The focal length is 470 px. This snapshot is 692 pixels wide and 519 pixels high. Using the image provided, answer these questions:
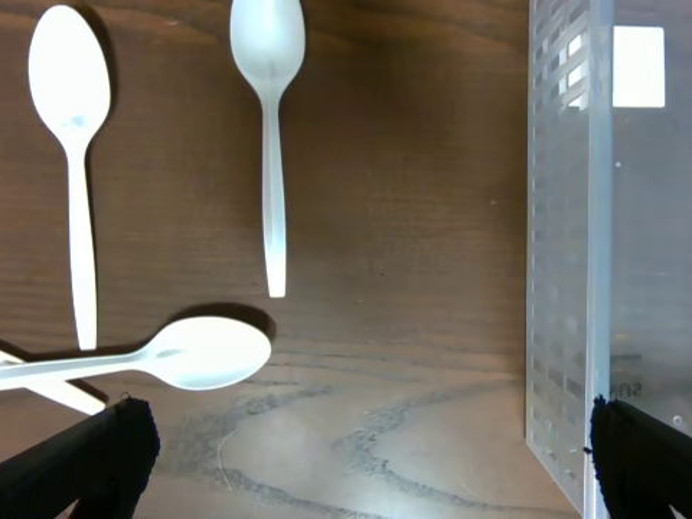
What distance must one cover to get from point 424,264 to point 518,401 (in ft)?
0.306

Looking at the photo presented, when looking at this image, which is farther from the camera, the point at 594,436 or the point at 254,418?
the point at 254,418

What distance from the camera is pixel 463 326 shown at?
0.254 meters

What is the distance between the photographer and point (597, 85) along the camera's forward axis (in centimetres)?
17.1

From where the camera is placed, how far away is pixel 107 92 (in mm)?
240

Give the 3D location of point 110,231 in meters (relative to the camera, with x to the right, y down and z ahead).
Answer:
(-0.121, -0.014, 0.246)

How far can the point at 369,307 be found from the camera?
9.93 inches

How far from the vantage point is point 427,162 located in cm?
25.2

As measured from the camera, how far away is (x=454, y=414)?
0.836 feet

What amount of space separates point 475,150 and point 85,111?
202 mm

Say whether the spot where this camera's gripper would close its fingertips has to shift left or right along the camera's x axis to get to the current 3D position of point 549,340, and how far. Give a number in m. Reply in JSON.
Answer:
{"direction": "right", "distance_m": 0.095}

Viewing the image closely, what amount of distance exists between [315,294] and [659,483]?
0.193 meters

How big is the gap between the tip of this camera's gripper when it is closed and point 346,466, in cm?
17.6

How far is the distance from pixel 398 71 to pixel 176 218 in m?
0.141

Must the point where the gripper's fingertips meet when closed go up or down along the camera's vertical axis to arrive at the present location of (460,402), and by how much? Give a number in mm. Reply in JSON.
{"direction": "down", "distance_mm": 45}

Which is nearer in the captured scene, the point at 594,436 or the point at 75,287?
the point at 594,436

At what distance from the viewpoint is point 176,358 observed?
0.240 m

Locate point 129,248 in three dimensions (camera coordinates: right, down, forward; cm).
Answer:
(-11.2, -0.6, 24.7)

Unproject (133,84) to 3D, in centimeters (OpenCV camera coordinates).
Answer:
(-10.9, -9.0, 24.5)

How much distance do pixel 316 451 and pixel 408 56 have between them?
8.60 inches

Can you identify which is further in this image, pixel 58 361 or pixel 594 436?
pixel 58 361

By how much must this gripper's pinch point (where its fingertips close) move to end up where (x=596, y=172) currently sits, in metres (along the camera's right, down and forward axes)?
(0.090, -0.067, 0.076)

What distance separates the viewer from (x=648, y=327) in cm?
25.8

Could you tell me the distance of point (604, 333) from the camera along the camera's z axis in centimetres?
17.3

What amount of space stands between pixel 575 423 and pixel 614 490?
0.124m
